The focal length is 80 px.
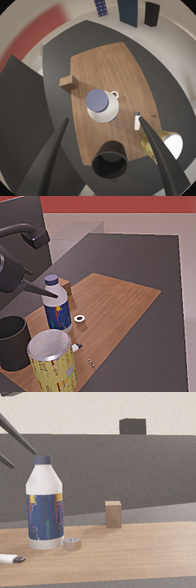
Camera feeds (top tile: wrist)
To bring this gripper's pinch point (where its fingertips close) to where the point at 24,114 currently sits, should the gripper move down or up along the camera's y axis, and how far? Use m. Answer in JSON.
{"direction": "down", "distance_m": 0.090}

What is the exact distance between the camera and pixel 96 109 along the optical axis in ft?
0.32

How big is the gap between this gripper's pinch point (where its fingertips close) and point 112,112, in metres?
0.03

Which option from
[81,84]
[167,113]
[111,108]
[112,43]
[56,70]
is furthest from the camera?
[56,70]

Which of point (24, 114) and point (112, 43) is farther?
point (24, 114)

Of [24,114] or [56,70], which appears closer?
[56,70]

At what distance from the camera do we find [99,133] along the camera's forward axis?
22.6cm

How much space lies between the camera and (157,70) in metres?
0.23

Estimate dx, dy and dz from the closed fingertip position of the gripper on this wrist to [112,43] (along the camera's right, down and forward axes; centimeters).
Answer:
(6.2, -29.0, 22.4)

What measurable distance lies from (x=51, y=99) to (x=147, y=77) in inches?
15.40

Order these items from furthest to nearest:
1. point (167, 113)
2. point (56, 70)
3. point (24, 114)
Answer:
point (24, 114)
point (56, 70)
point (167, 113)

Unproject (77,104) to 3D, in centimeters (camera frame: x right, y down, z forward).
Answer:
(-7.1, 2.4, 27.0)

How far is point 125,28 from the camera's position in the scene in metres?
1.23

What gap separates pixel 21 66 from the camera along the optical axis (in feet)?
1.66

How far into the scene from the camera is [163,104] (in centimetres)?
20.0

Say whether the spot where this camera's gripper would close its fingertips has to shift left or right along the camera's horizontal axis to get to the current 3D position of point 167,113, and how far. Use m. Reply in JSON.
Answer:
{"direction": "right", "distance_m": 0.220}

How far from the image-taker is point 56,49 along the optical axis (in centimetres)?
43.3

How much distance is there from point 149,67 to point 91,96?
278 mm

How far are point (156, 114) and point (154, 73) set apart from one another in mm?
152

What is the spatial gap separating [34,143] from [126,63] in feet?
2.21

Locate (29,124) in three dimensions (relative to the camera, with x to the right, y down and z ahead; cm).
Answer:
(-47.4, 18.4, 38.9)

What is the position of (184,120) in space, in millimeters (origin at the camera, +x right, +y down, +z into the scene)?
(322, 85, 157)

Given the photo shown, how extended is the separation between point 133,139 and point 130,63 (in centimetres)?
26.4

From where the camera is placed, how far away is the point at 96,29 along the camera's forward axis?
15.82 inches

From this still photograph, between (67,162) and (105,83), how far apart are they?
26.38 inches

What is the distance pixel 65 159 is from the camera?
1.574 feet
